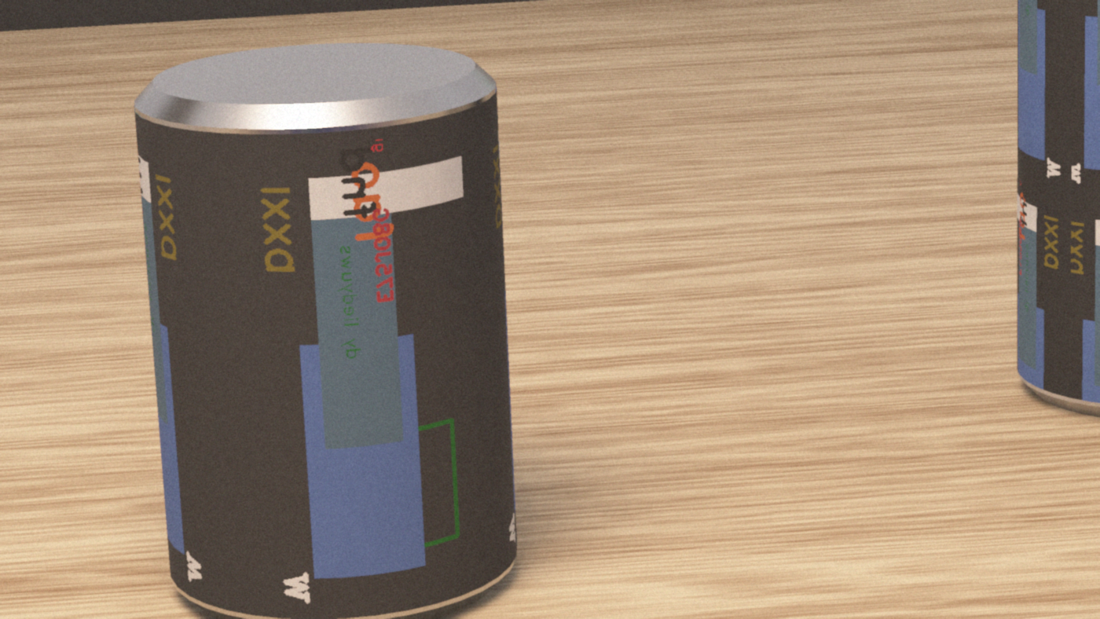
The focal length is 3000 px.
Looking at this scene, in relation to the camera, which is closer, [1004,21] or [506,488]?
[506,488]

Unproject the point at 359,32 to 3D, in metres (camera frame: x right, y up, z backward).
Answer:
(-0.082, 0.120, -1.298)

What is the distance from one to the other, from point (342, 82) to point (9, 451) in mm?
184

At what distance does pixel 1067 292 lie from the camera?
724mm

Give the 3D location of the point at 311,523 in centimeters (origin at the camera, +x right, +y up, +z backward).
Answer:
(-4.8, -4.3, -60.0)

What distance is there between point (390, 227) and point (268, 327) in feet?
0.10

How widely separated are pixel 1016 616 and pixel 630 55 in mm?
640

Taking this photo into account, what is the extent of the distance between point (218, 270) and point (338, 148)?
36 millimetres

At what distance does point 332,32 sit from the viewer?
1.30 metres

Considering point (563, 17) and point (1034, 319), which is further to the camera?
point (563, 17)

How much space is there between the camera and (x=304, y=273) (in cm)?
58.6

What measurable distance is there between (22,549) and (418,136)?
0.495 ft

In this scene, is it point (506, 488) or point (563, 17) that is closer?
point (506, 488)

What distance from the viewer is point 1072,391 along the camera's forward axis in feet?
2.39

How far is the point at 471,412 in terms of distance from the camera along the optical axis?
60.9 cm

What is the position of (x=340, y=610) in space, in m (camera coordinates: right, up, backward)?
(-0.042, -0.061, -0.605)

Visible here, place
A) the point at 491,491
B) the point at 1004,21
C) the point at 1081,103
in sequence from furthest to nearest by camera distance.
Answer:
the point at 1004,21, the point at 1081,103, the point at 491,491

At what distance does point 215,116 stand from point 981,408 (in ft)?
0.79

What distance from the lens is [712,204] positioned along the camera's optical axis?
37.89 inches

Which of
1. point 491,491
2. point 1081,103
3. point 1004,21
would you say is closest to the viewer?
point 491,491

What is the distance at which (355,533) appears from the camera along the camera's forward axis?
0.60 m

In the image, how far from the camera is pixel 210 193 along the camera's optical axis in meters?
0.59

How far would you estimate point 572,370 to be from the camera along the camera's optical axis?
78.7 cm
